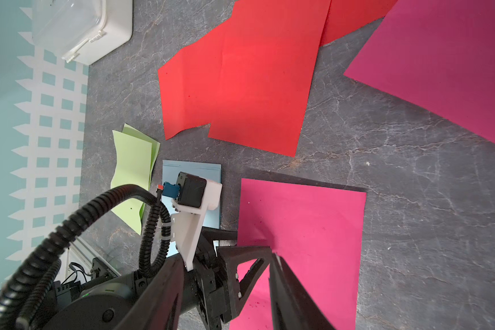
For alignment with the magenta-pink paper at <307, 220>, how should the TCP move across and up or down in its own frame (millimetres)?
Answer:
right 109 / down 82
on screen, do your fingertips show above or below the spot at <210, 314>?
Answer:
above
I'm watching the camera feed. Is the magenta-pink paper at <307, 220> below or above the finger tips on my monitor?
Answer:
above
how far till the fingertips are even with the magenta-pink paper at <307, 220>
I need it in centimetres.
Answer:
13.0
